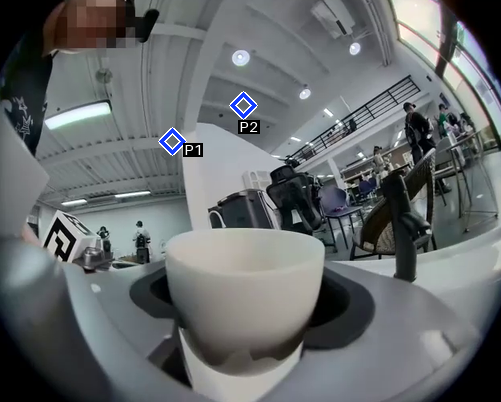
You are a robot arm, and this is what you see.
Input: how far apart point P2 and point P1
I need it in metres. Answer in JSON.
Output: {"result_m": 4.82}
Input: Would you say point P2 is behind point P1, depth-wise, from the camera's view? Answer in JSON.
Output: {"result": true}
